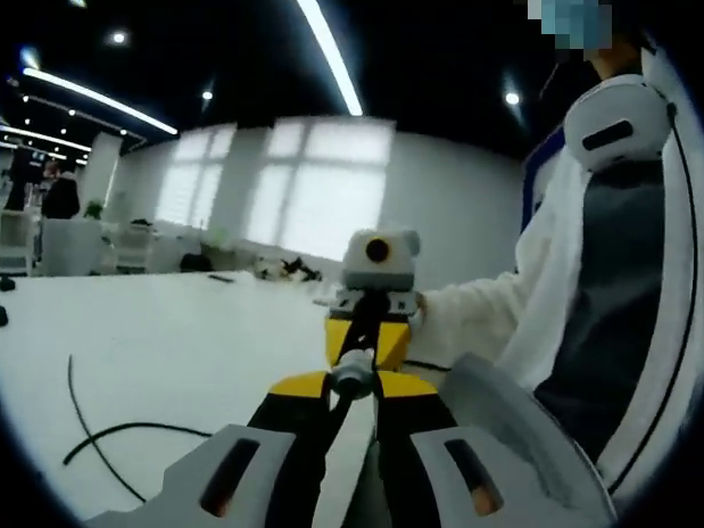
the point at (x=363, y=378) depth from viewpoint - 11 centimetres.
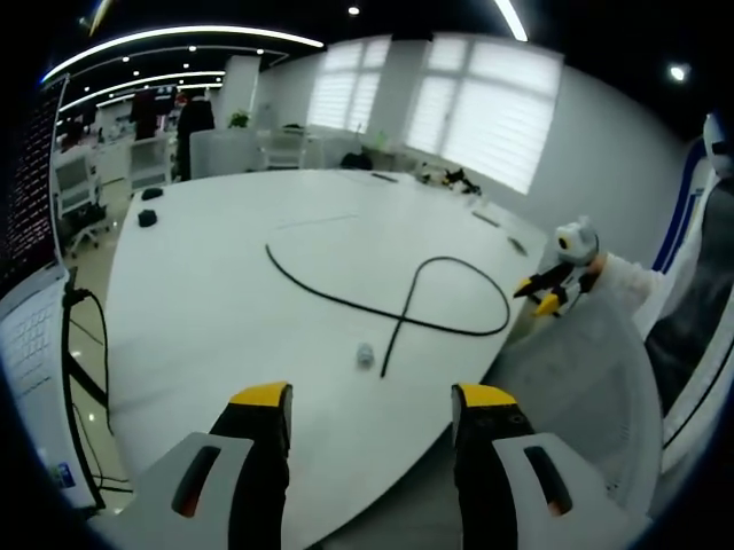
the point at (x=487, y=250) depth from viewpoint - 83 centimetres.
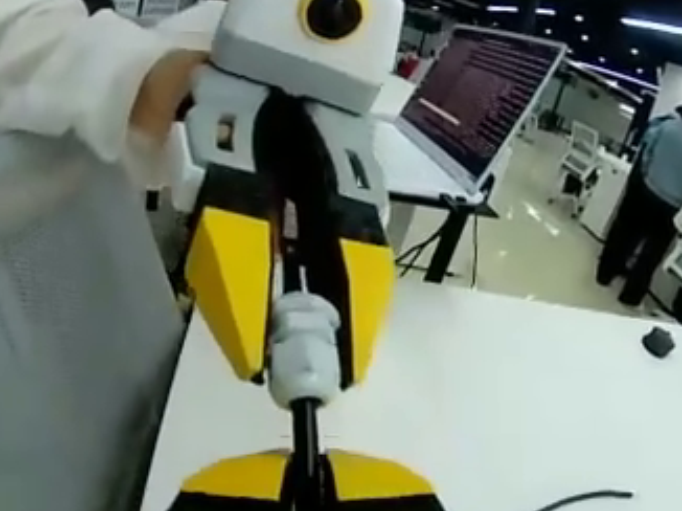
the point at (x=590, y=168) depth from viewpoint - 366 centimetres.
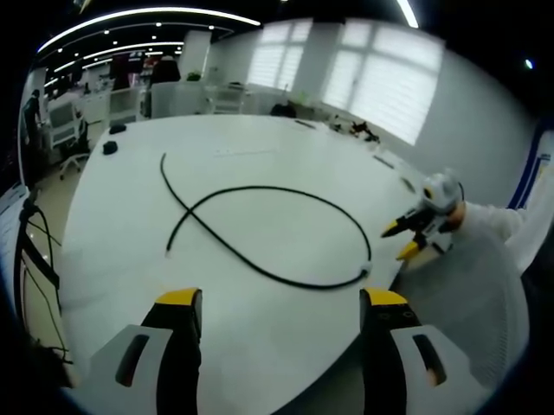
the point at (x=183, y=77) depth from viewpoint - 342 centimetres.
